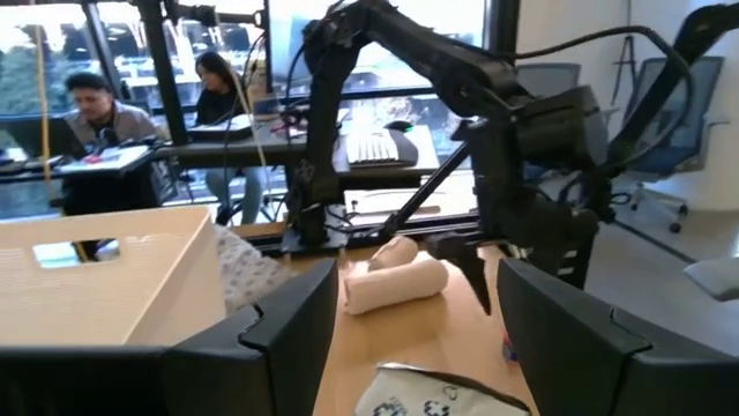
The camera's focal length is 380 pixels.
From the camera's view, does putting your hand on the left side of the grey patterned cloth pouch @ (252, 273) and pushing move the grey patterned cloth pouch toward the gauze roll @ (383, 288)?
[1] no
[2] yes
[2]

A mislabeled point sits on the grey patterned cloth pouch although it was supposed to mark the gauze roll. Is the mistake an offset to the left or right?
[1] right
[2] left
[2]

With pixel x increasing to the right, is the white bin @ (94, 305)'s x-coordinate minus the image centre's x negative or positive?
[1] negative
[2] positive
[1]

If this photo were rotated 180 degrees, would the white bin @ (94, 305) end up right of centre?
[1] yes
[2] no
[1]

